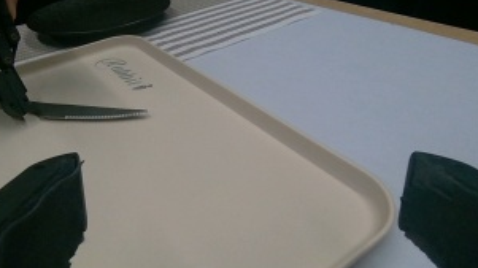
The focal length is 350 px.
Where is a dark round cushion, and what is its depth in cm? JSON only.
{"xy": [100, 8], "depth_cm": 55.0}
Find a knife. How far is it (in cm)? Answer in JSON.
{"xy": [80, 113], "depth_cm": 30.7}
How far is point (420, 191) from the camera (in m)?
0.083
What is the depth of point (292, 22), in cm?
47.1
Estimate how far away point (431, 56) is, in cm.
36.3
